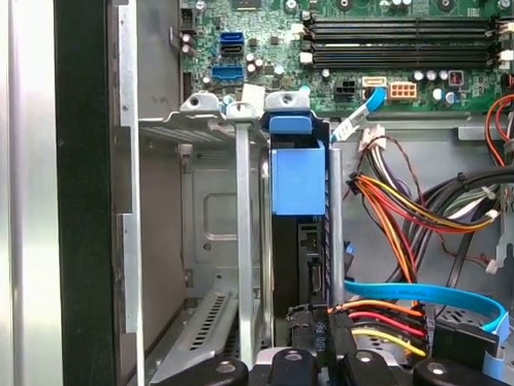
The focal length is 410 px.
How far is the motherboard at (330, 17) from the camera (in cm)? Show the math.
Physical size: about 24.1 cm
Endpoints: (181, 17), (510, 17)
Size in the image = 510 - 181 = 329 px
Distance from the camera = focal length * physical size / size in the image = 410 * 24.1 / 329 = 30.0 cm
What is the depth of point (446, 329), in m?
0.114
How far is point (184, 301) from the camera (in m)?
0.297
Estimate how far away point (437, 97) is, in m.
0.297
